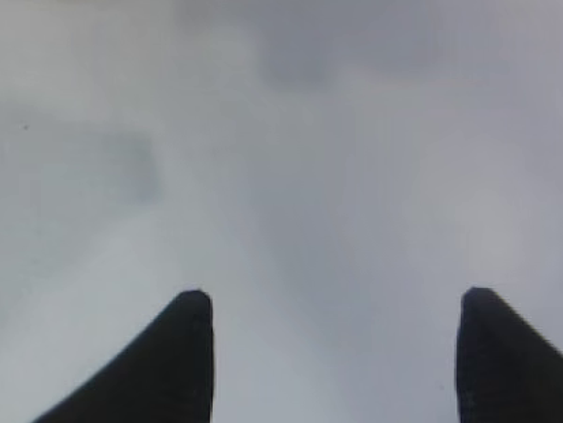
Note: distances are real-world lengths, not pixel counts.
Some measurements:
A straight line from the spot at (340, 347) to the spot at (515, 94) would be 114 millimetres long.
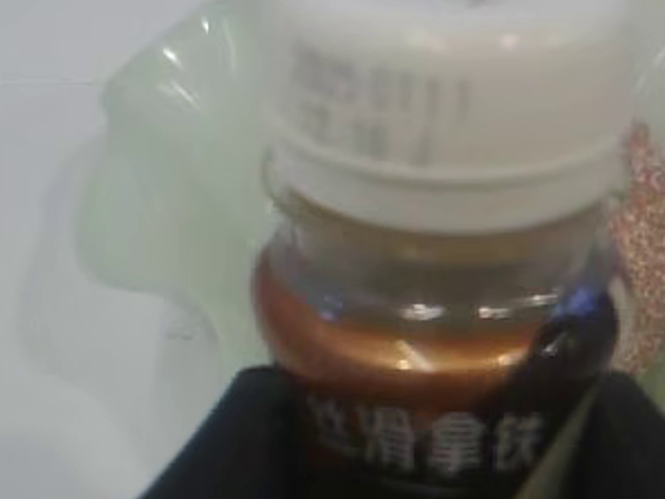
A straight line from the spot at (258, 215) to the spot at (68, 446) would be 84 millimetres long.
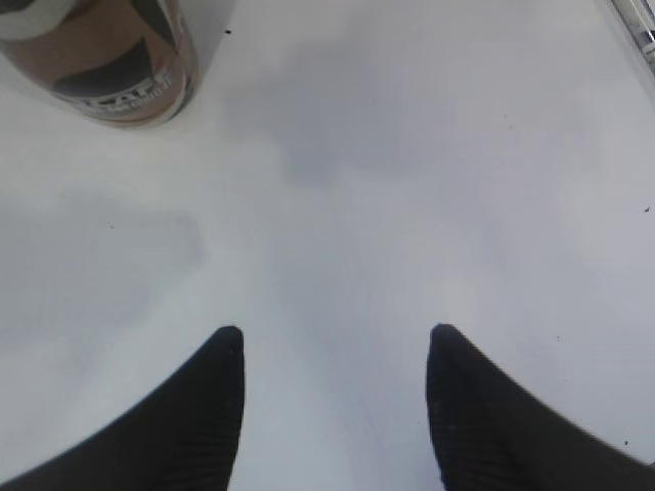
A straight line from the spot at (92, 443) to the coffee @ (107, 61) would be 113 millimetres long.
